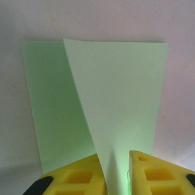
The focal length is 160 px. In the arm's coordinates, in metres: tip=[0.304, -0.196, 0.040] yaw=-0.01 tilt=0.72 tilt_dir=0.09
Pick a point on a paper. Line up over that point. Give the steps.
Paper: at (121, 94)
Where the gripper would land: (96, 140)
Offset right in the image ≈ 0.020 m
Offset up in the image ≈ 0.028 m
Image right, in the arm's axes = (cos(yaw), sin(yaw)) = (cos(-0.01), sin(-0.01)) = (1.000, -0.010)
Image up, in the arm's axes = (-sin(yaw), cos(yaw)) = (0.010, 1.000)
Move = offset right · image right + offset up · image up = 0.020 · (1.000, -0.010) + 0.028 · (0.010, 1.000) = (0.020, 0.028) m
Target = tip + move = (0.304, -0.196) + (0.020, 0.028) = (0.324, -0.168) m
Length of the move = √(0.020² + 0.028²) = 0.034 m
Lined up before the move (within 0.02 m)? 0.034 ≥ 0.02, so no
